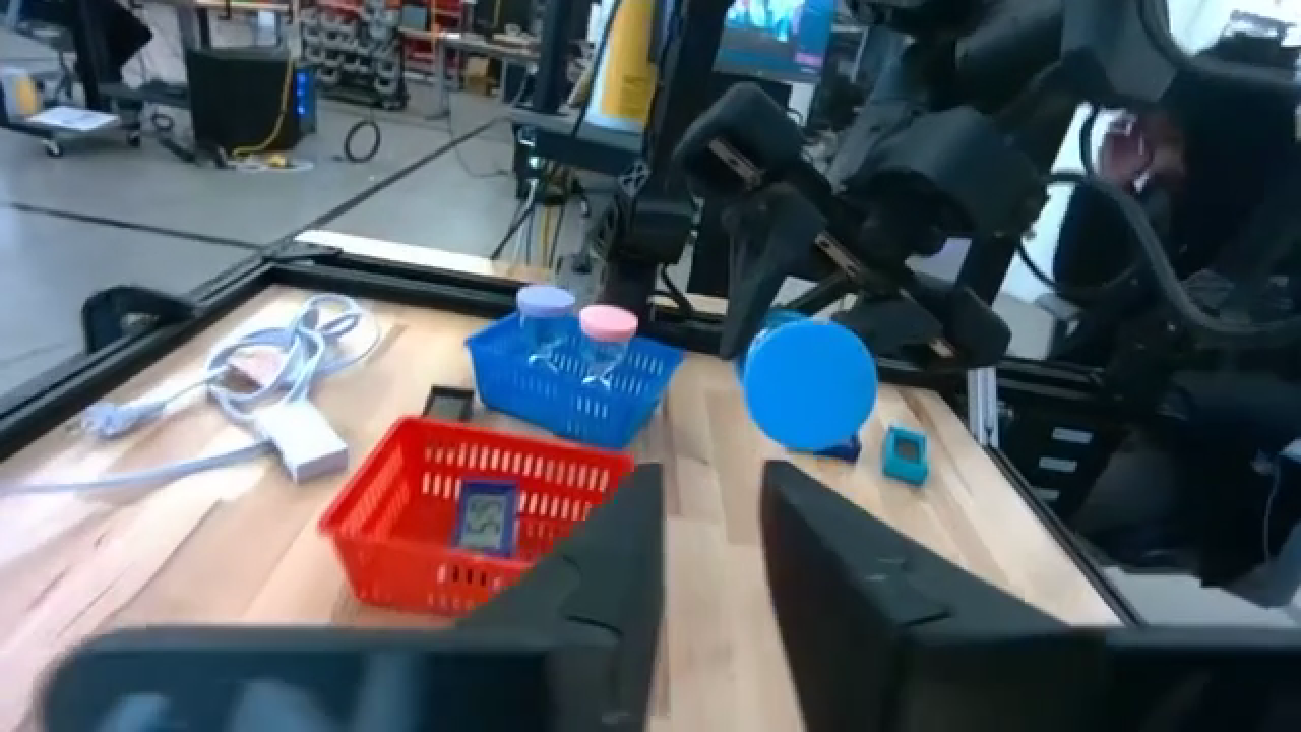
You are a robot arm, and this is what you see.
Mirror this picture across its vertical midline: is the white plug block @ <295, 428> now right or left of centre? right
If the robot exchanged the positions of the white plug block @ <295, 428> and the blue disc, would the white plug block @ <295, 428> appear on the right or left of the blue disc? right
Sorting objects by depth in ascending order, with depth measured from the camera, which comes first, the blue disc or the white plug block @ <295, 428>? the blue disc
